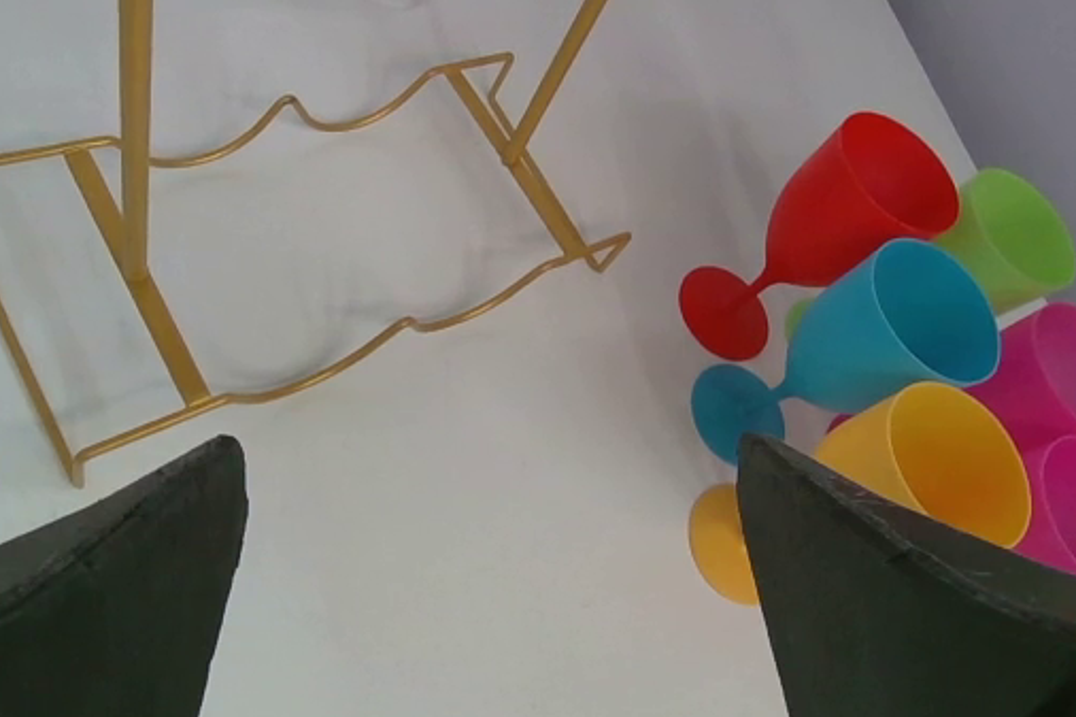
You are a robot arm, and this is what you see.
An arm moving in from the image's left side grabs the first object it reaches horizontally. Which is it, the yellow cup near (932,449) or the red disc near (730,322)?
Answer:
The red disc.
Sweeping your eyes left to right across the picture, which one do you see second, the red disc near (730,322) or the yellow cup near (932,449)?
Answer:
The yellow cup.
